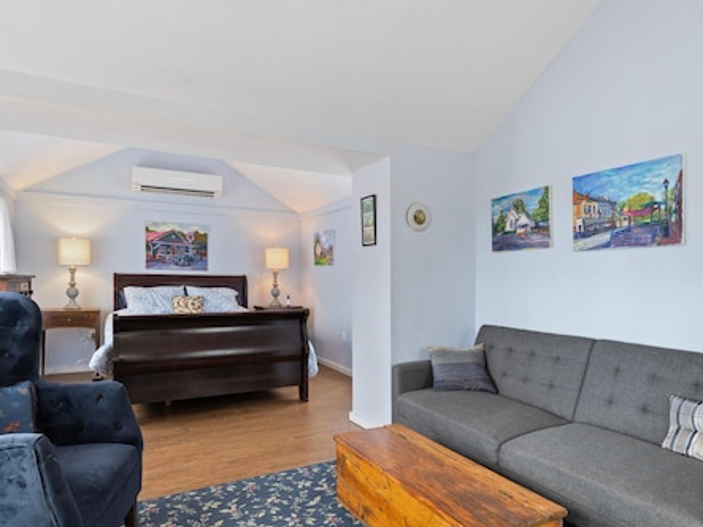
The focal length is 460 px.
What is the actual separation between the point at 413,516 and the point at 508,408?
1.08 meters

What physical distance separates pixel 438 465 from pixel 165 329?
2.80 metres

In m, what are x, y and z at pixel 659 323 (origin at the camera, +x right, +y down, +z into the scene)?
(1.65, 0.32, 2.39)

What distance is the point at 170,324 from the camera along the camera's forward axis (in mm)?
3956

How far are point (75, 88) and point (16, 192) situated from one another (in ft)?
12.0

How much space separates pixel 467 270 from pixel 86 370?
4.64m

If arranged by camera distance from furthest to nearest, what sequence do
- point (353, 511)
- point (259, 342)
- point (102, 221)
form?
point (102, 221) > point (259, 342) > point (353, 511)

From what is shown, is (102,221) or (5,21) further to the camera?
(102,221)

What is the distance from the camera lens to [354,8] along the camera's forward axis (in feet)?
8.19

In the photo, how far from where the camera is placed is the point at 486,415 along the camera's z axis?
8.09 ft

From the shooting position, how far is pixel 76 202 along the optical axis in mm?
5685

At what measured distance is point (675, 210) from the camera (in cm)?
231

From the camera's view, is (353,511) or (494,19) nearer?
(353,511)

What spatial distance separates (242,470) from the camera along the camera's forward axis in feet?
9.18

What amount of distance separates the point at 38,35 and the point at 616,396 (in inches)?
133

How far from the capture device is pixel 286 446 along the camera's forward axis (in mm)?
3178

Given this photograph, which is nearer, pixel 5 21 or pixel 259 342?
pixel 5 21

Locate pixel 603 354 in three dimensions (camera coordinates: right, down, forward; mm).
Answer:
(1410, 510, 2496)

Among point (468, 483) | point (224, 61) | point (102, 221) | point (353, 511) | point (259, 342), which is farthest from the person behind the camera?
point (102, 221)

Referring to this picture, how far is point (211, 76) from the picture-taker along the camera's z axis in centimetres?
269

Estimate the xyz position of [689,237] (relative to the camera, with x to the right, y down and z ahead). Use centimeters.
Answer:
(171, -13, 226)

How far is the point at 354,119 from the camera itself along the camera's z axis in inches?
125

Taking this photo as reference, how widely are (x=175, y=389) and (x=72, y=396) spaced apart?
197 centimetres
